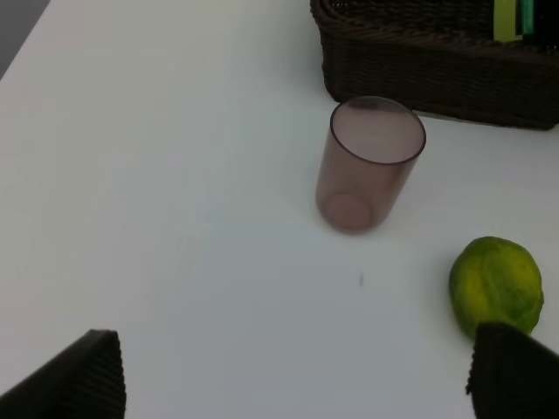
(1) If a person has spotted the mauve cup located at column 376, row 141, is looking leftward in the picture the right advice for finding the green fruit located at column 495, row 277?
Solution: No
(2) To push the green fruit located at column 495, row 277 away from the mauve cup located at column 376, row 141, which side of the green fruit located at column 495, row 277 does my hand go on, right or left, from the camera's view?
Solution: Left
